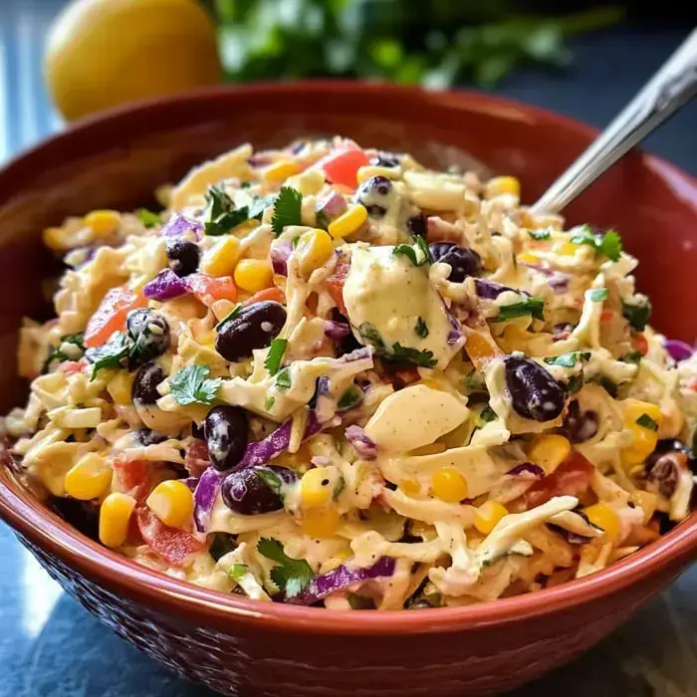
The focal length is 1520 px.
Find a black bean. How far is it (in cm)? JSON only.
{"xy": [256, 489], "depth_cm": 27.4}
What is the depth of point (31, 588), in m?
0.33
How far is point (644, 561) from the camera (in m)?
0.26
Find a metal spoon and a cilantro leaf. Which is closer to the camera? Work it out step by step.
Metal spoon: pixel (627, 126), depth ≈ 35.9 cm
Cilantro leaf: pixel (286, 568), depth ≈ 27.5 cm
Compare the depths: 27.5 < 35.9
Answer: cilantro leaf
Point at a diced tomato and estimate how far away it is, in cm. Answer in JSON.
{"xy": [562, 481], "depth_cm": 29.0}
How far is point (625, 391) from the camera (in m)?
0.31
